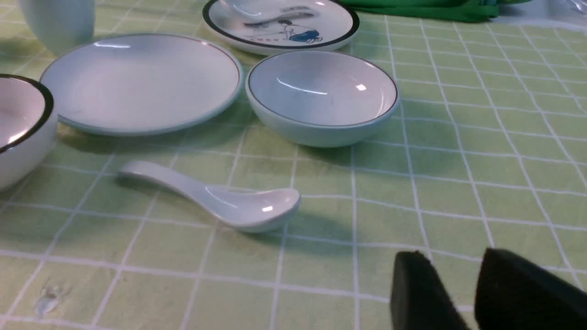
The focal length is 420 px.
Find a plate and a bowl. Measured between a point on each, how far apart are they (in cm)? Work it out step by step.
Plate: at (324, 31), depth ≈ 52.2 cm
Bowl: at (323, 95), depth ≈ 40.3 cm
Gap across the image ≈ 10.3 cm
Depth gap = 52.2 - 40.3 = 11.9 cm
Straight-line distance = sqrt(gap across the image^2 + depth gap^2) = sqrt(10.3^2 + 11.9^2) = 15.7 cm
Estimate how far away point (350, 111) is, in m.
0.391
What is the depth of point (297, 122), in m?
0.314
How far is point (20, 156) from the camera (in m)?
0.259
